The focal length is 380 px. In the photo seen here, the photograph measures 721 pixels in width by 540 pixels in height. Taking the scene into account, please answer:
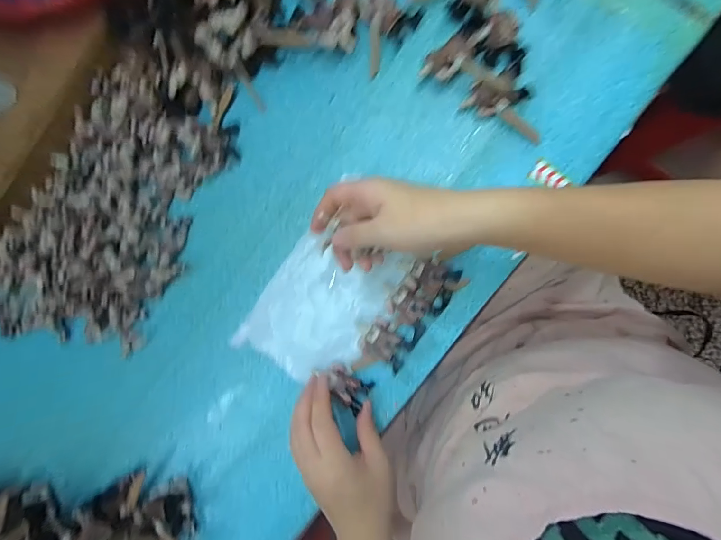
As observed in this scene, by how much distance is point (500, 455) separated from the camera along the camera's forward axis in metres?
0.26

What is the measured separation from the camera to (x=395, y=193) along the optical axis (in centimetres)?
26.4

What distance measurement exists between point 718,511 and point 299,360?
309 millimetres

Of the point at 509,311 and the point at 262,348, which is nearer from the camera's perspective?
the point at 262,348

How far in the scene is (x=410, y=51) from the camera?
0.36 metres

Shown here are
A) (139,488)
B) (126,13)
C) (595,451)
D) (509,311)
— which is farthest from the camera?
(509,311)

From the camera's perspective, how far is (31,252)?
35.6cm

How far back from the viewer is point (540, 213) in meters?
0.26

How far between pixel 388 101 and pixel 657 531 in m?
0.36

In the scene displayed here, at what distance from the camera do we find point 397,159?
0.37 meters

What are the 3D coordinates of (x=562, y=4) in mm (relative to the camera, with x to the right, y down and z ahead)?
(183, -240, 343)

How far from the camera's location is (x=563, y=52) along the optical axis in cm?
34.7

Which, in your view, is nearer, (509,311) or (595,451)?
(595,451)

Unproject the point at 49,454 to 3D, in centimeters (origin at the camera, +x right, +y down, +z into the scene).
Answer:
(-33.8, 20.1, 41.4)

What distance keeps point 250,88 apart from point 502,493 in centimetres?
39.6

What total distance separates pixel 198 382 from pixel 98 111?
281 millimetres

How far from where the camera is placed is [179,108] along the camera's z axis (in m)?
0.36

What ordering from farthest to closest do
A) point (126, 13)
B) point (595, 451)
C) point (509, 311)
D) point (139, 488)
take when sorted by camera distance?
1. point (509, 311)
2. point (139, 488)
3. point (126, 13)
4. point (595, 451)

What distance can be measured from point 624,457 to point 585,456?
0.061 feet

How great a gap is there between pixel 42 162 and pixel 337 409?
0.38 metres

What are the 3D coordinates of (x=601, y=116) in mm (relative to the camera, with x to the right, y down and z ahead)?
(219, -139, 345)

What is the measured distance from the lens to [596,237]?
264 mm

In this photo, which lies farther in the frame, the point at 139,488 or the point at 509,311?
the point at 509,311
